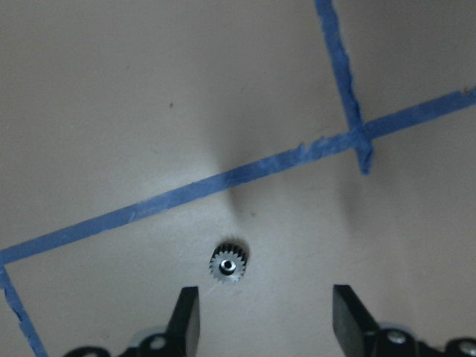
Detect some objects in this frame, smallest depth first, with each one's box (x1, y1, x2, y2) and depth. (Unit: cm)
- blue tape: [315, 0, 373, 175]; 17.9 cm
- blue tape: [364, 89, 476, 139]; 18.5 cm
- blue tape: [0, 132, 360, 266]; 19.3 cm
- small metal gear: [210, 243, 247, 283]; 20.6 cm
- blue tape: [0, 266, 48, 357]; 23.1 cm

